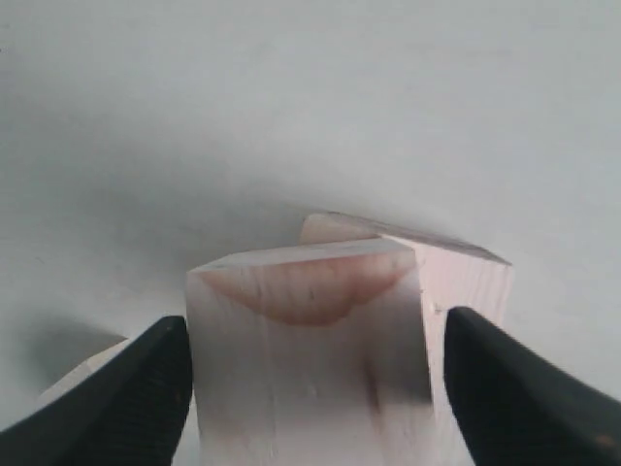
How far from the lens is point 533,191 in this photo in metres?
0.245

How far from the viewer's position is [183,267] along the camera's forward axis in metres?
0.283

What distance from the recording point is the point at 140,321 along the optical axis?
0.290 metres

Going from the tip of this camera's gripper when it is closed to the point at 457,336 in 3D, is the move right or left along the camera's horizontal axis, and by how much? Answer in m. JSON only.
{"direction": "right", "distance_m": 0.032}

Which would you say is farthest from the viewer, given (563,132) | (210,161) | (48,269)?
(48,269)

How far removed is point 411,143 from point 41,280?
241 millimetres

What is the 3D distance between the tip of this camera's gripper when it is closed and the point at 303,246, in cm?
7.0

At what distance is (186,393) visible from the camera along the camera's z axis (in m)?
0.114

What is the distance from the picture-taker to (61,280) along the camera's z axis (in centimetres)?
30.0

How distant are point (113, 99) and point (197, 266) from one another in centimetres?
11.3

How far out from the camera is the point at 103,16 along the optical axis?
29.1cm

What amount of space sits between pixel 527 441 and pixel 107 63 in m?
0.293

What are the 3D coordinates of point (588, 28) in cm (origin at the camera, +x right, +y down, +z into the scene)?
(13.8, -9.2, 23.9)

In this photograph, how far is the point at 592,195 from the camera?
0.786 ft

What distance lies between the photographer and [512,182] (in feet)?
0.810

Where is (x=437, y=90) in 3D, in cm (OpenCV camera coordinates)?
(6.8, -6.5, 25.3)

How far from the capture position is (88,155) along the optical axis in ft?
0.965

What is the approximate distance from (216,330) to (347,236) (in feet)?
0.277

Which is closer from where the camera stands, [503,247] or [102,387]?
[102,387]

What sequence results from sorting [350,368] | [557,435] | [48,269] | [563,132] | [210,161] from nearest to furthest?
1. [557,435]
2. [350,368]
3. [563,132]
4. [210,161]
5. [48,269]

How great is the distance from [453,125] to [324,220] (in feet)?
0.351

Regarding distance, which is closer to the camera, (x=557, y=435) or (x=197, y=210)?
(x=557, y=435)

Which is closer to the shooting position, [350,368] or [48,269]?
[350,368]

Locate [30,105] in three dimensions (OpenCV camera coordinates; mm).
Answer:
(-174, -68, 301)

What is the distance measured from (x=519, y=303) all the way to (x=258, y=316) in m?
0.183

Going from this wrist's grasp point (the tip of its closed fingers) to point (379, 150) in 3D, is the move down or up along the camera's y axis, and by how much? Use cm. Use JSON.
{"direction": "up", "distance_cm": 6.8}

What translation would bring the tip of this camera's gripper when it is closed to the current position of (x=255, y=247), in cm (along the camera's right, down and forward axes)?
(-3.2, -1.5, 15.4)
